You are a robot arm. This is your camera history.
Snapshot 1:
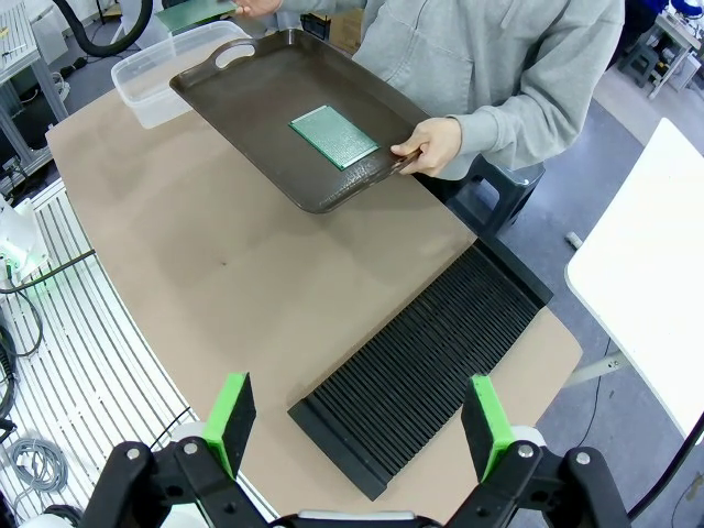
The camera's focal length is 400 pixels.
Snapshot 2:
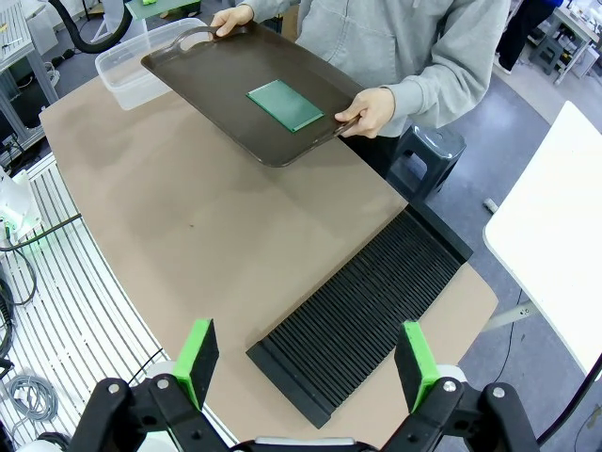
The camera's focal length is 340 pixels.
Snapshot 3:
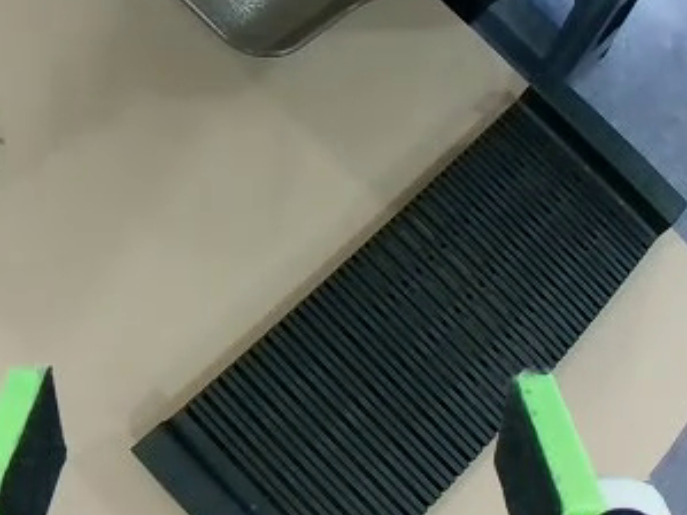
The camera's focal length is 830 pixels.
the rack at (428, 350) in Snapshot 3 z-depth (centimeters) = 64
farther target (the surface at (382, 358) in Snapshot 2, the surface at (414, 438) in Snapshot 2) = surface at (382, 358) in Snapshot 2
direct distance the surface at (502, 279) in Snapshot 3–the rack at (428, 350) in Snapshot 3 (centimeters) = 9
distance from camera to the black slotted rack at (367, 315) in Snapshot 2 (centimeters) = 62
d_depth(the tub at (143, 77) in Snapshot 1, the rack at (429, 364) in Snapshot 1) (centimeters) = 19
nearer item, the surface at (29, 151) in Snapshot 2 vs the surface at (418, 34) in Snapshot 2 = surface at (418, 34) in Snapshot 2
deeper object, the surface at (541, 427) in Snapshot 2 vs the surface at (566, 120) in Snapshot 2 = surface at (541, 427) in Snapshot 2
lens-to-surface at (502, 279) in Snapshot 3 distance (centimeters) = 67
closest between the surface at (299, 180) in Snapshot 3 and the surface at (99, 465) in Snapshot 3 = surface at (99, 465) in Snapshot 3
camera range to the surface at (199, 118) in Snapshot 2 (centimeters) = 79
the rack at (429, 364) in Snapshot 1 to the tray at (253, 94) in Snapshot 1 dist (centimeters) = 55
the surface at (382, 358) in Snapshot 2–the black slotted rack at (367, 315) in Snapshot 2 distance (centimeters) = 9
